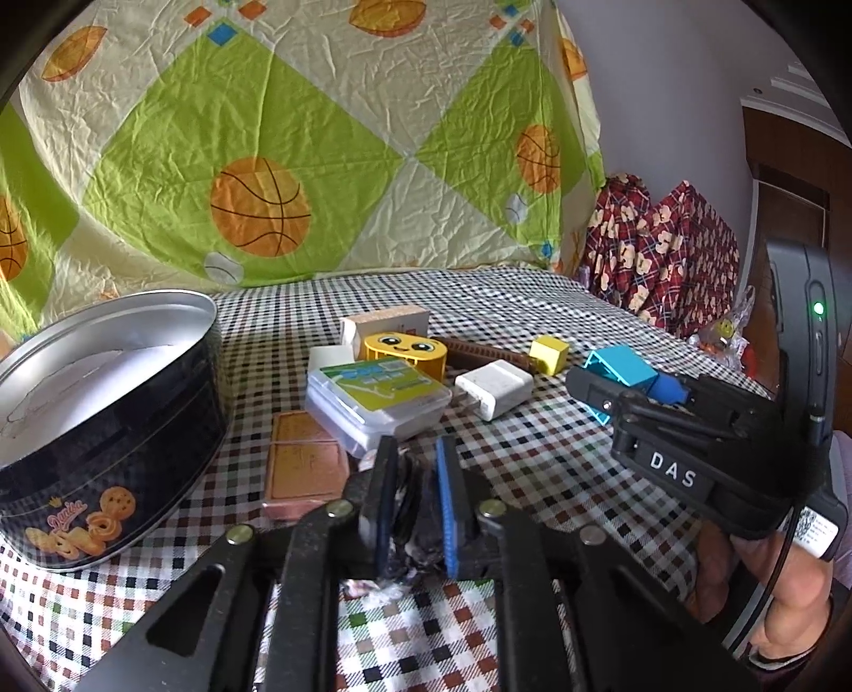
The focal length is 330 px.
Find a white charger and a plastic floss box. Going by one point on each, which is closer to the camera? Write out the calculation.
White charger: at (496, 386), depth ≈ 21.5 cm
Plastic floss box: at (376, 402), depth ≈ 16.0 cm
Compare the depths: 16.0 < 21.5
Answer: plastic floss box
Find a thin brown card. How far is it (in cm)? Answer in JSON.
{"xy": [306, 469], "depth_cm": 14.5}
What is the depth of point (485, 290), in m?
0.496
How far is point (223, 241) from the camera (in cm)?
39.7
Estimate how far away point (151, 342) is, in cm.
26.1
